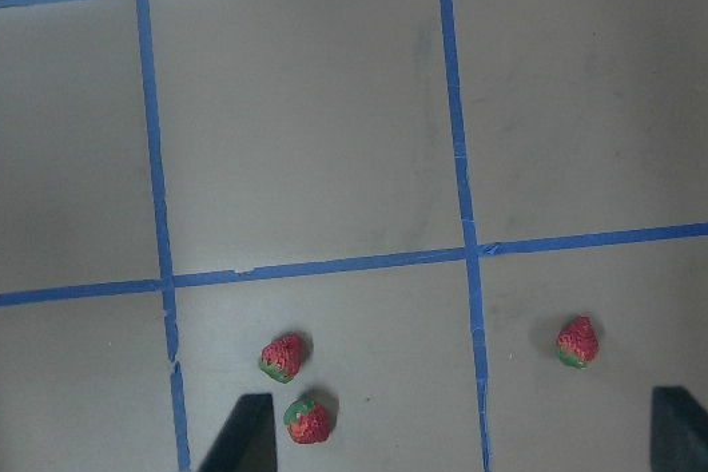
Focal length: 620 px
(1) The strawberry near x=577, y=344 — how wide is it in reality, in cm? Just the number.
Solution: 3.1
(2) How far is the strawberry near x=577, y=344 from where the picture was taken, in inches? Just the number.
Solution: 18.4
